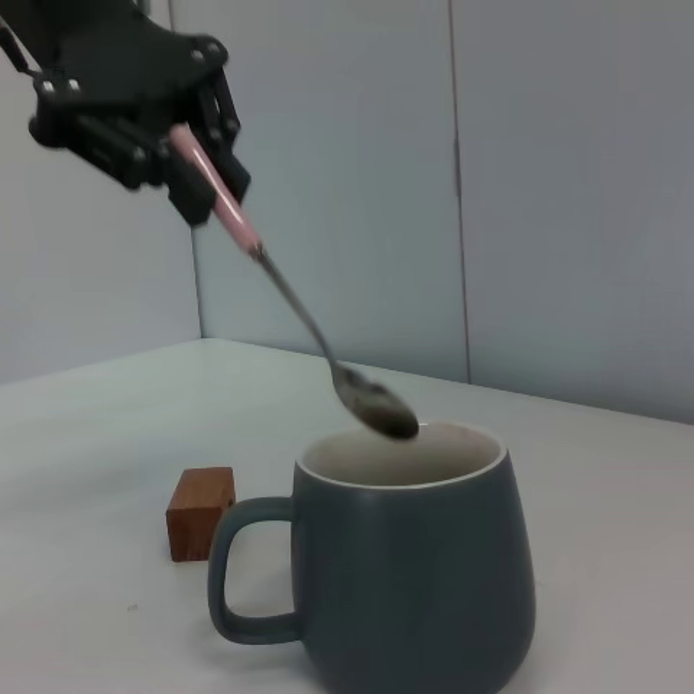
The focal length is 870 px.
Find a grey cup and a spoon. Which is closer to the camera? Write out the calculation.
Grey cup: pixel (412, 571), depth: about 30.5 cm
Spoon: pixel (396, 425), depth: about 37.4 cm
Depths: 30.5 < 37.4
Answer: grey cup
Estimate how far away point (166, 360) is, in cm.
95.4
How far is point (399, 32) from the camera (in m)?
0.745
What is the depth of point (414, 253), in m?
0.785
